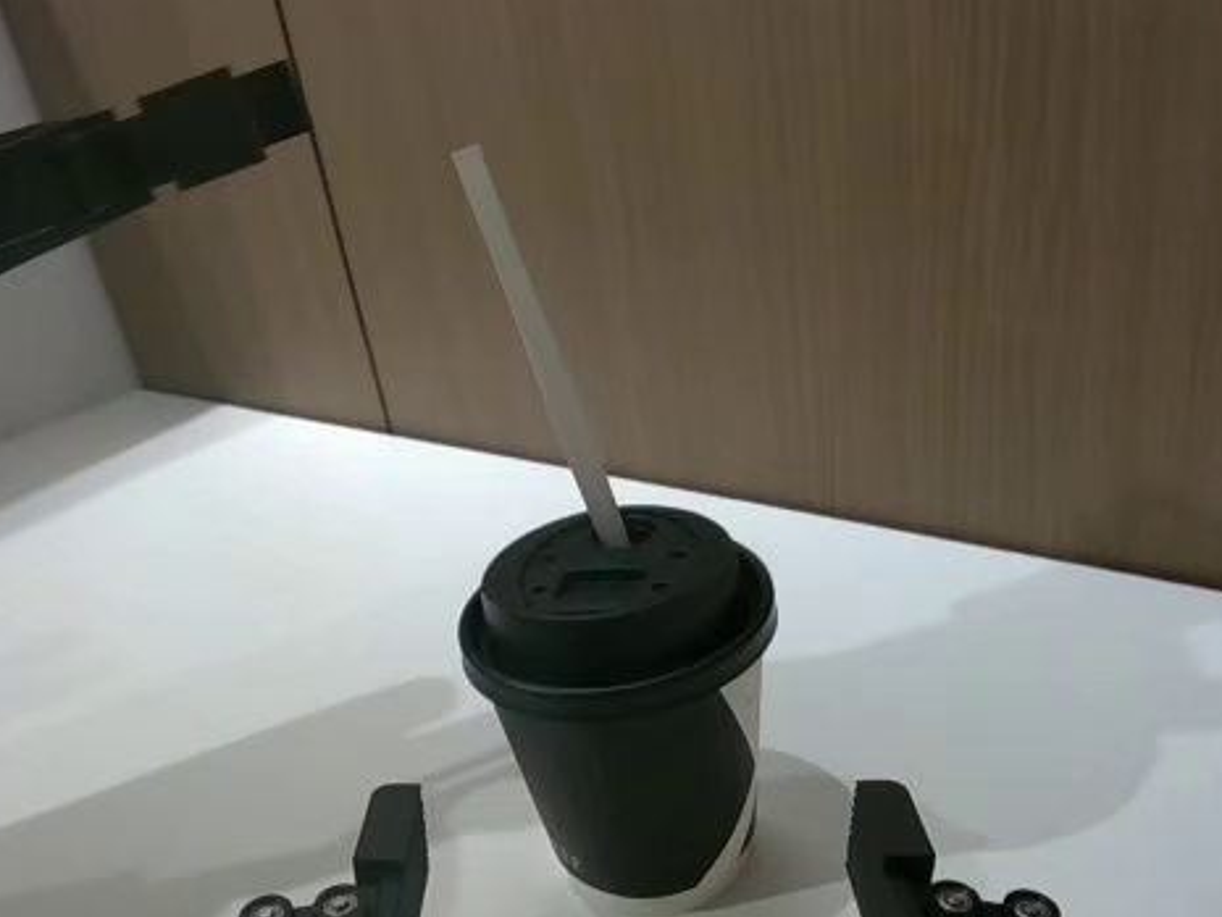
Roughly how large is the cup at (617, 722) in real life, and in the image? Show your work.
Real span: about 10.5 cm
Edge pixels: (617, 550), (617, 905)
Apparent span = 905 - 550 = 355 px
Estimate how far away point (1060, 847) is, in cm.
30.5
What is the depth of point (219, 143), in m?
0.22
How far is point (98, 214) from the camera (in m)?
0.22
